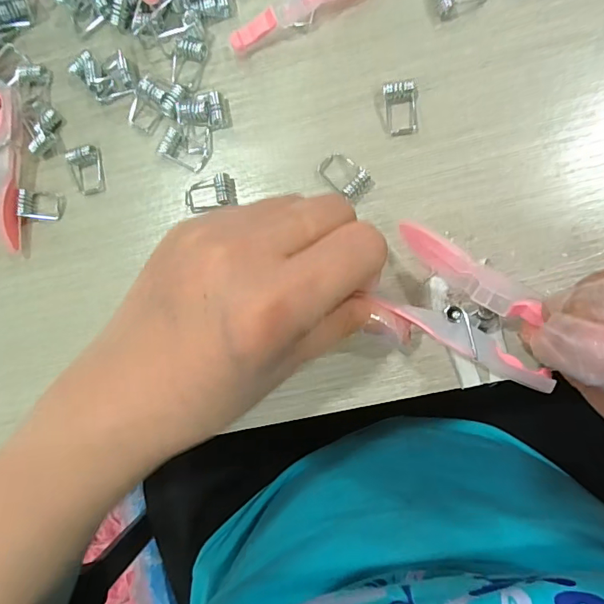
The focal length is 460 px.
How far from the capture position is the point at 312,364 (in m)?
0.207

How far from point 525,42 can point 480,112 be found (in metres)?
0.036

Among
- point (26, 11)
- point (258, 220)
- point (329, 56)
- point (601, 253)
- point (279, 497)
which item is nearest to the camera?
point (258, 220)

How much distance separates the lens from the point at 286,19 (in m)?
0.213

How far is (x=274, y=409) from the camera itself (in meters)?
0.207

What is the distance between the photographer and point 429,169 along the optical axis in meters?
0.204

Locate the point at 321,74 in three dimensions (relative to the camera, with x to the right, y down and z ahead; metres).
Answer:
(0.009, -0.107, 0.214)

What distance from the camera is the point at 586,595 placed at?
0.504 ft

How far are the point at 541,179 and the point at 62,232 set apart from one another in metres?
0.227

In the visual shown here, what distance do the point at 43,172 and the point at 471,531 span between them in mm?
298

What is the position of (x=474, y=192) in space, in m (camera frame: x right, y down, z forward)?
(0.076, -0.048, 0.200)

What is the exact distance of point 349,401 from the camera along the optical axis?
7.99 inches

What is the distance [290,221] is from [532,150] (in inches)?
4.71

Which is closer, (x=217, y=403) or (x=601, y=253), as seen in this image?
(x=217, y=403)

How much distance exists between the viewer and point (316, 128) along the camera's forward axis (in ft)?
0.697

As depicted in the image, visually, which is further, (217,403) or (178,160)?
(178,160)

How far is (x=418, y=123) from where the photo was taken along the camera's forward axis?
0.205m

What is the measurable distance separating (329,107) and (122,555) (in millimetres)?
470

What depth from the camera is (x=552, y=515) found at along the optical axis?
261mm

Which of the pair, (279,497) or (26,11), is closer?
(26,11)

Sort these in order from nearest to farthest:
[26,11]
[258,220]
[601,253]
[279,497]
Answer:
1. [258,220]
2. [601,253]
3. [26,11]
4. [279,497]

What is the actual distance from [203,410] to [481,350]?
10.4cm

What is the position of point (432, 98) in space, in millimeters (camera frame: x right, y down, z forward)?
(59, -92, 205)
